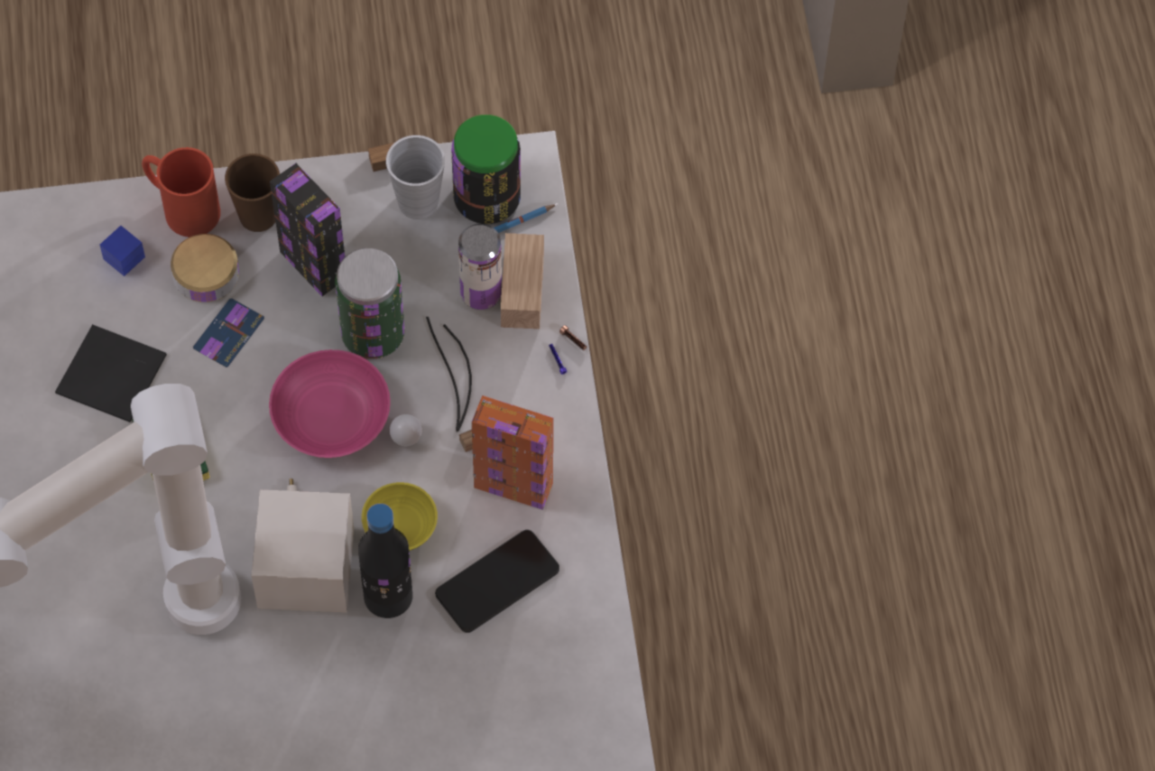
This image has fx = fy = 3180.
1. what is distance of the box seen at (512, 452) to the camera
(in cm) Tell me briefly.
Looks like 380 centimeters.
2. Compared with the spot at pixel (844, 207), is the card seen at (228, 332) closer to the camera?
Yes
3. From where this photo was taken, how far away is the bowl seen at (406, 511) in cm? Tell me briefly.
391 centimeters from the camera.
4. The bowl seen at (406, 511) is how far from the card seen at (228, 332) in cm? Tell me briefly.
Around 34 centimeters, point to point.
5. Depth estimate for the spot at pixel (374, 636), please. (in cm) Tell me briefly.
I'd say 384 centimeters.
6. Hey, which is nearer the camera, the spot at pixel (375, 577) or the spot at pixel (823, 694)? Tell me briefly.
The nearer one is the spot at pixel (375, 577).
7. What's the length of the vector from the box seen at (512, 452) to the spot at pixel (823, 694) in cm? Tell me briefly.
~118 centimeters
